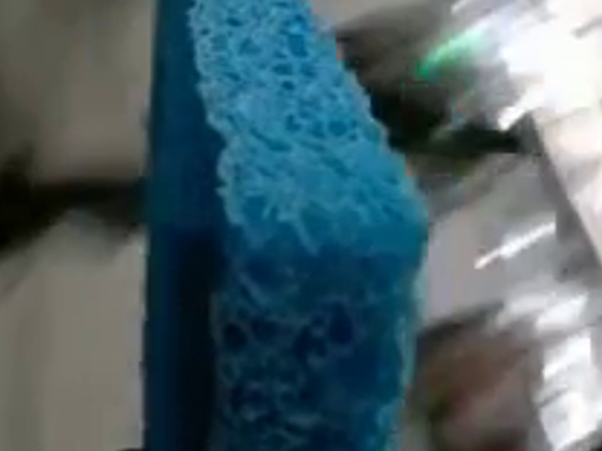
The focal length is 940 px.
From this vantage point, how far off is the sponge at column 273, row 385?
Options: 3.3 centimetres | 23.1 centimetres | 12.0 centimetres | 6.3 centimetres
6.3 centimetres
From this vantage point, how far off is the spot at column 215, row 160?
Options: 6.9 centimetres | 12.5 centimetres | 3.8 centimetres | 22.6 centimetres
6.9 centimetres
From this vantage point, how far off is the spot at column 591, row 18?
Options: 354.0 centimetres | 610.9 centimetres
354.0 centimetres
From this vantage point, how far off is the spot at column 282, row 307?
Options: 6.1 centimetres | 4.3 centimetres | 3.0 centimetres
6.1 centimetres
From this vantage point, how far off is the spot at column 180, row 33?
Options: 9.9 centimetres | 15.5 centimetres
9.9 centimetres
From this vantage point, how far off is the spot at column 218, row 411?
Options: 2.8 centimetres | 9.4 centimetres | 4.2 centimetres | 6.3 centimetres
6.3 centimetres
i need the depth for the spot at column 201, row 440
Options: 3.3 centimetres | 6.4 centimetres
6.4 centimetres
